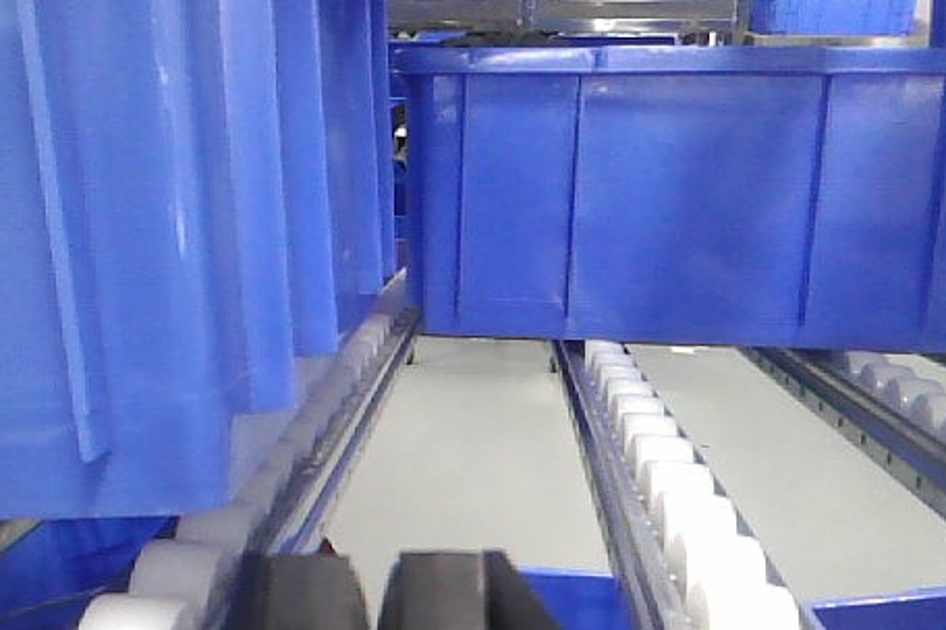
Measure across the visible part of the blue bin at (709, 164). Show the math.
Physical size: about 16.6 cm
Edge pixels: (706, 339), (711, 49)
Size in pixels = sqrt((711 - 706)^2 + (339 - 49)^2) = 290 px
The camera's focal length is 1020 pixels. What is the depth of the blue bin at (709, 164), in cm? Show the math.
Distance from the camera = focal length * physical size / size in pixels = 1020 * 16.6 / 290 = 58.4 cm
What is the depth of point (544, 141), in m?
0.597
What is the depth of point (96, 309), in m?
0.232
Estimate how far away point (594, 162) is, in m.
0.594
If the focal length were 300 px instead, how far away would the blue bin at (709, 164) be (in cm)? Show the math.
Distance from the camera = focal length * physical size / size in pixels = 300 * 16.6 / 290 = 17.2 cm
